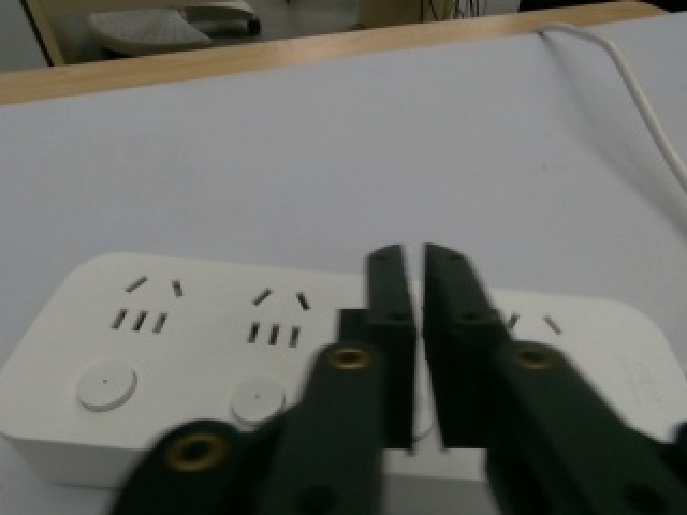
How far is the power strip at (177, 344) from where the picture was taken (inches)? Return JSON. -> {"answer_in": 5.6}
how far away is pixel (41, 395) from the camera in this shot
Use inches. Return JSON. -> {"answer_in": 5.1}
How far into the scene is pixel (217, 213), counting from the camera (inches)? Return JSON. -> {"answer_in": 9.1}
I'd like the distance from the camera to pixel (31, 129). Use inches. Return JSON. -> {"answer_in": 10.8}
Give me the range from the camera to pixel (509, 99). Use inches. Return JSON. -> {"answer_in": 13.1}
